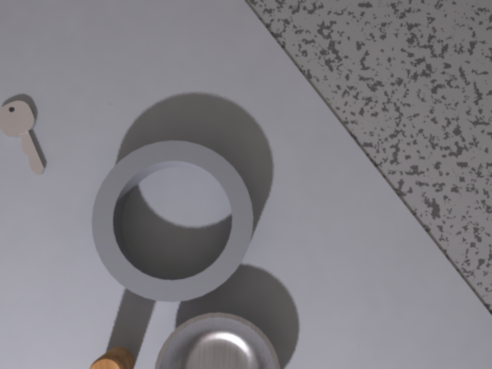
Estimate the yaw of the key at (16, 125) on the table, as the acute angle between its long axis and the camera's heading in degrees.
26
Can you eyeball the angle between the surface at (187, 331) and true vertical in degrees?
32
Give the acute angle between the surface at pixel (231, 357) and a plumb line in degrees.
90
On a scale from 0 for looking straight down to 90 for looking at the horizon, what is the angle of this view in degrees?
7
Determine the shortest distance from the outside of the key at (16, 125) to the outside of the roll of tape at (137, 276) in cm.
4.8
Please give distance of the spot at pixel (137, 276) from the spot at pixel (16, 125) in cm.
13.8
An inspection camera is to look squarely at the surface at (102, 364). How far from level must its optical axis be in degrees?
88
